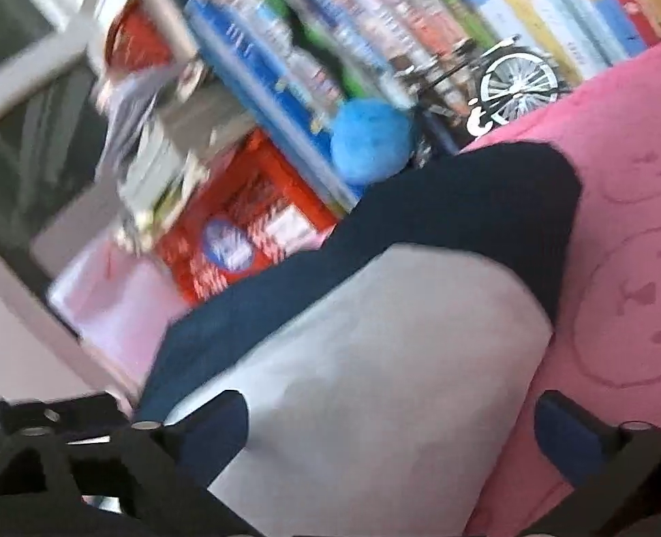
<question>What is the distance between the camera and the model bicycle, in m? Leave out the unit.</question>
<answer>0.385</answer>
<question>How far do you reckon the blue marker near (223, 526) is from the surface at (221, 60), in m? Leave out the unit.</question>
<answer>Not found</answer>
